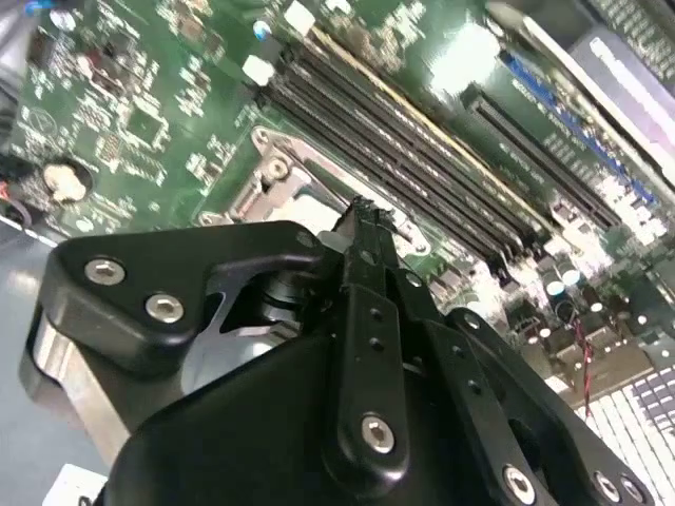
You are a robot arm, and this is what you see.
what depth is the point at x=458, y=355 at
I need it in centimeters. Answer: Around 9.3 centimetres
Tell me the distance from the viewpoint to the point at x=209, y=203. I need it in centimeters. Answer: Around 20.8 centimetres
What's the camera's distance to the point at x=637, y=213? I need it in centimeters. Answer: Around 19.0 centimetres
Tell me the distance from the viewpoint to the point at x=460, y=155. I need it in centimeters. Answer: Around 18.0 centimetres
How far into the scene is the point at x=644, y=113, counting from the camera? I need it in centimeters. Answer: Around 9.9 centimetres
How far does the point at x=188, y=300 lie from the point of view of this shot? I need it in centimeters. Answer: Around 7.4 centimetres
